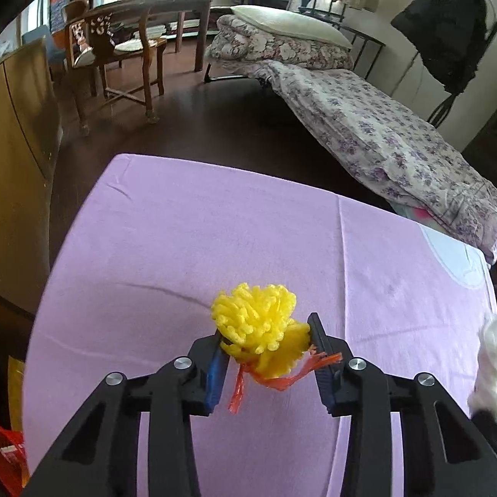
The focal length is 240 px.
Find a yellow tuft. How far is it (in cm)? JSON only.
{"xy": [269, 340], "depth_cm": 9.1}
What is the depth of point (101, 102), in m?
0.927
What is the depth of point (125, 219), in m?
0.154
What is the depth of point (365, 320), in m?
0.159
